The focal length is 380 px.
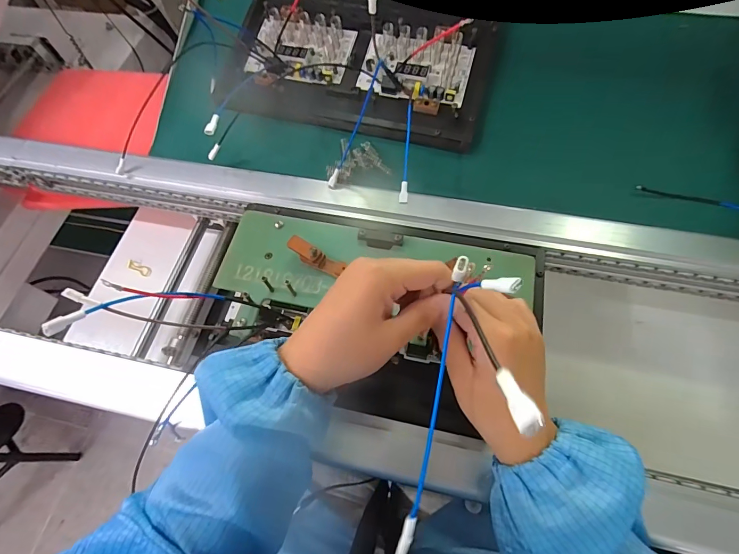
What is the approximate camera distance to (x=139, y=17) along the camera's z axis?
80.7cm

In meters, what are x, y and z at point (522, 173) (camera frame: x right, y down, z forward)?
(0.203, -0.137, 0.506)

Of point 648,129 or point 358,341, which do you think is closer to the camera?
point 358,341

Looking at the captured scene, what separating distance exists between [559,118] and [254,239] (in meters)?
0.415

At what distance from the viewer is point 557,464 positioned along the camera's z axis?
24.6cm

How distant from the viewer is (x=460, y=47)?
0.472 m

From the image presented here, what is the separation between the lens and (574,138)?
1.612 feet

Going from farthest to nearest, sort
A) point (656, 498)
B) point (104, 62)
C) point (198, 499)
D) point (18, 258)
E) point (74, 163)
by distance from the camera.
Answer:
point (656, 498)
point (104, 62)
point (18, 258)
point (74, 163)
point (198, 499)

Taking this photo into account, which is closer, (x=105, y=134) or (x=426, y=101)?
(x=426, y=101)

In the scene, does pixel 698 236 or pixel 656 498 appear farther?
pixel 656 498

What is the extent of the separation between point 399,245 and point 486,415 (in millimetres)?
179

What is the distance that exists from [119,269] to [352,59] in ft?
1.448

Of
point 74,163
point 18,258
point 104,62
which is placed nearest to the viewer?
point 74,163

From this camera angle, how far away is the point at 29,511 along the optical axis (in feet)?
3.408

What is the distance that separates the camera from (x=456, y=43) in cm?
47.1

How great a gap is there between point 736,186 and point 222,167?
597 mm

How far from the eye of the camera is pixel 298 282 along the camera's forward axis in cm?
37.0

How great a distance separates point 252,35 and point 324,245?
0.343 m

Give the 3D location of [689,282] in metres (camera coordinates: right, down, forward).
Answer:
(0.342, 0.005, 0.407)

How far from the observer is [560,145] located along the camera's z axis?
19.56 inches

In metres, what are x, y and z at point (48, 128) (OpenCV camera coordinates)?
(-0.544, -0.251, 0.646)

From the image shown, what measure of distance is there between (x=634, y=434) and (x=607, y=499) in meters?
0.287

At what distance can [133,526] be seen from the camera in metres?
0.261
